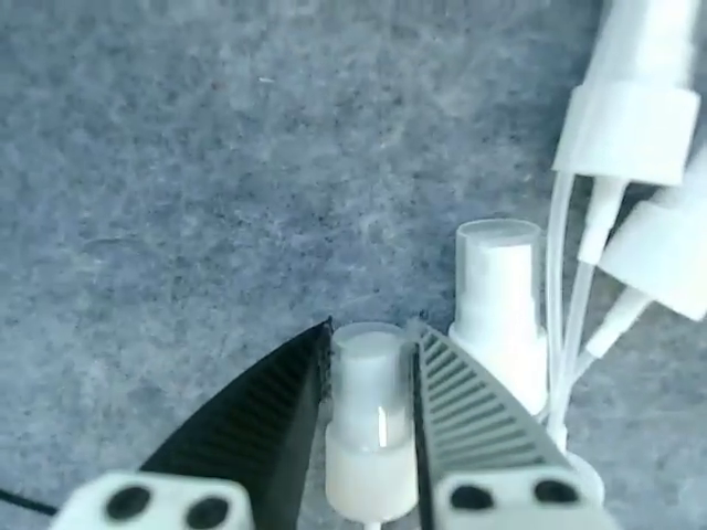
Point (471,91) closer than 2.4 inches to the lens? Nope
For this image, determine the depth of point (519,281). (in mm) About 105 millimetres
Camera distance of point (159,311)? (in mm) About 130 millimetres
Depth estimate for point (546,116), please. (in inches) About 4.2 inches
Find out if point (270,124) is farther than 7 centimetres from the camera Yep
